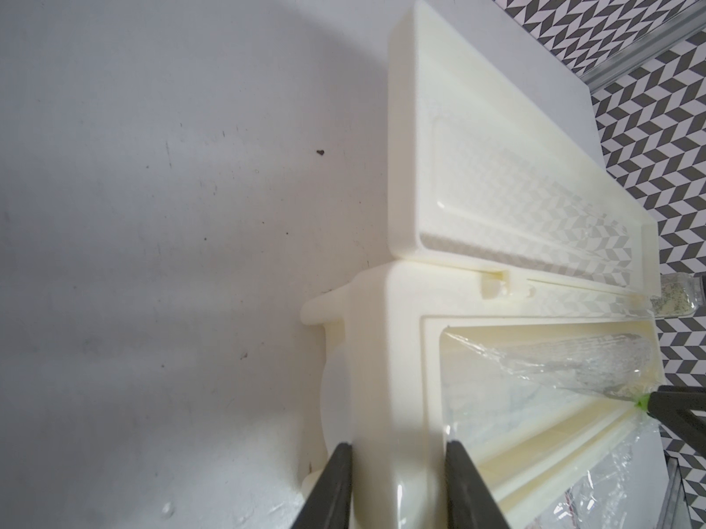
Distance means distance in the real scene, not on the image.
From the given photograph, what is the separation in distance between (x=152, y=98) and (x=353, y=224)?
10.2 centimetres

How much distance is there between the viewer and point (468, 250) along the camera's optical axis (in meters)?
0.12

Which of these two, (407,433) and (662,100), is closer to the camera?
(407,433)

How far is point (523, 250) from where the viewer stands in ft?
0.47

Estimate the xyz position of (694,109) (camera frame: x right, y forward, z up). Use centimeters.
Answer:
(61.4, 50.3, 26.1)

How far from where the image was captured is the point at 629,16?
1.575ft

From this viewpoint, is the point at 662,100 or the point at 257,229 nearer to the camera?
the point at 257,229

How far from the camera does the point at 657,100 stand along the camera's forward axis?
0.54 meters

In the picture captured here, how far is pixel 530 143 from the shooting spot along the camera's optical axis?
5.89 inches

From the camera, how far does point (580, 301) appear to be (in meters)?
0.15

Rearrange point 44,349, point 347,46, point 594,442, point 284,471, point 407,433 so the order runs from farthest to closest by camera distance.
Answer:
point 347,46 > point 594,442 > point 284,471 > point 44,349 > point 407,433

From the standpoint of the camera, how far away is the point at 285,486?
125 mm

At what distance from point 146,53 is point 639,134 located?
805mm

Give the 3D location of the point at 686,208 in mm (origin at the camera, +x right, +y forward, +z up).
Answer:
(626, 523, 99)

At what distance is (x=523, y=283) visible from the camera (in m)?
0.11

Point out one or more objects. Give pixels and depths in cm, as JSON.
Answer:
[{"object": "table", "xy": [118, 183], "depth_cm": 11.4}]

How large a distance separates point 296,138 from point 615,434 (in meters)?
0.26

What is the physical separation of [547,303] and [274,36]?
0.19 meters
